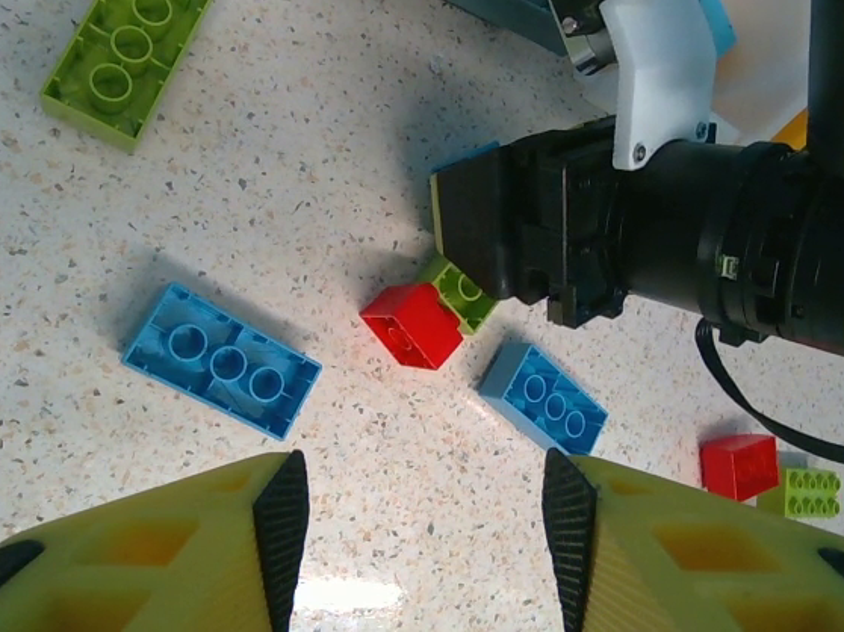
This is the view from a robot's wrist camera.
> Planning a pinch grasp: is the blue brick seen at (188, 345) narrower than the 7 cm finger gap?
Yes
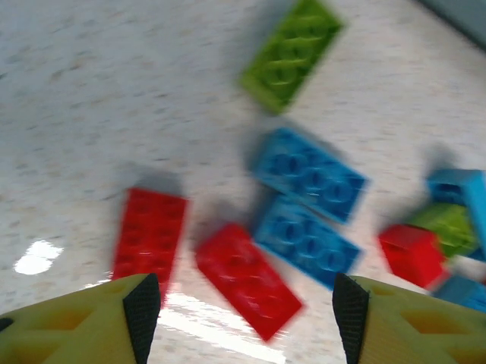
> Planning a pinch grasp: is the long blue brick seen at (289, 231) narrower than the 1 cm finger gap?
No
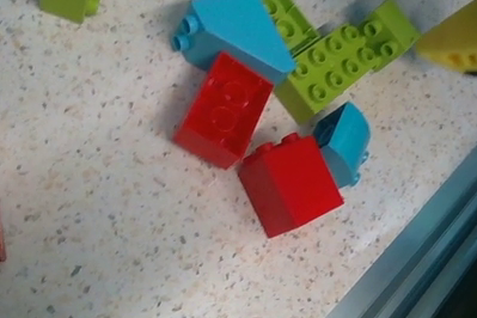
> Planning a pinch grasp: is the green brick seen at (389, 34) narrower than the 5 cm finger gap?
Yes
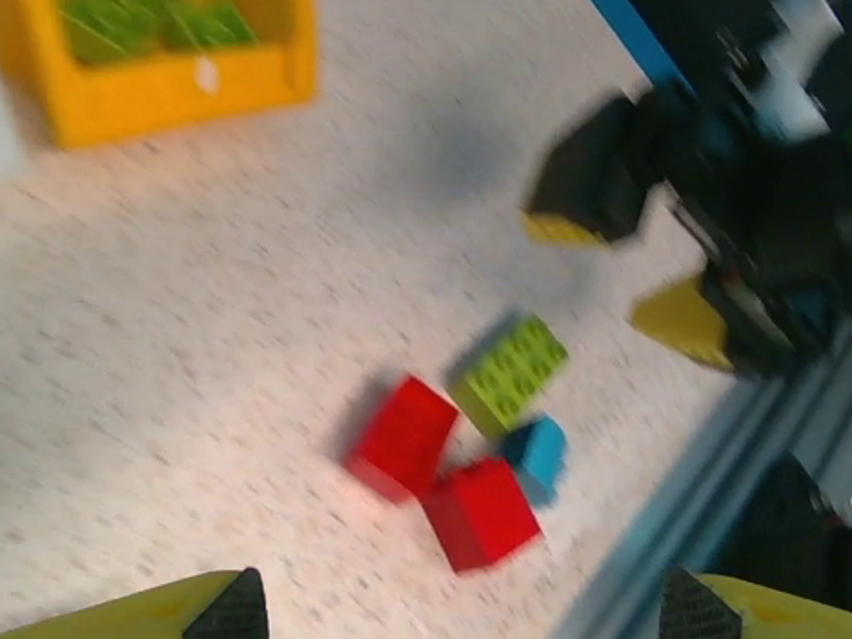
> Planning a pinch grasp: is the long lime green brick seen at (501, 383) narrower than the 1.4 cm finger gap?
No
